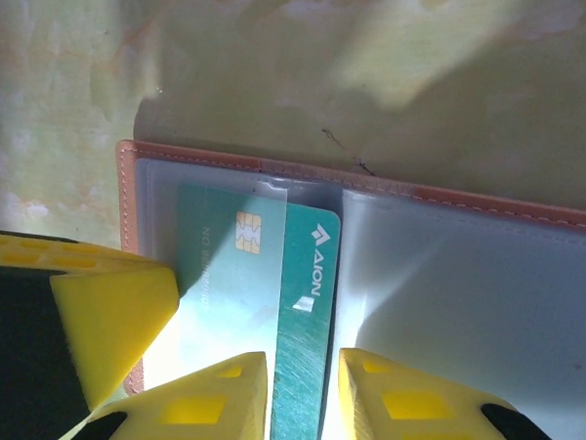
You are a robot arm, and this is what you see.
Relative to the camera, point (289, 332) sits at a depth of 0.108 m.
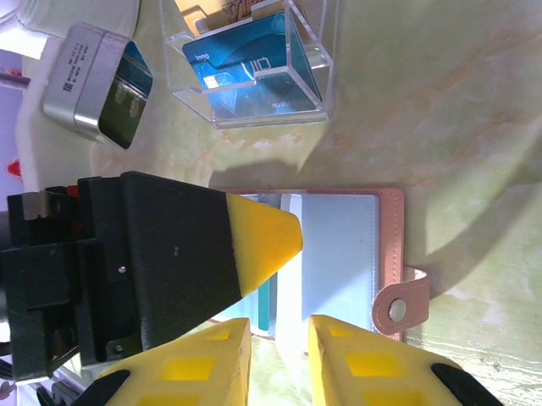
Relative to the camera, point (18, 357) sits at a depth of 0.098 m.
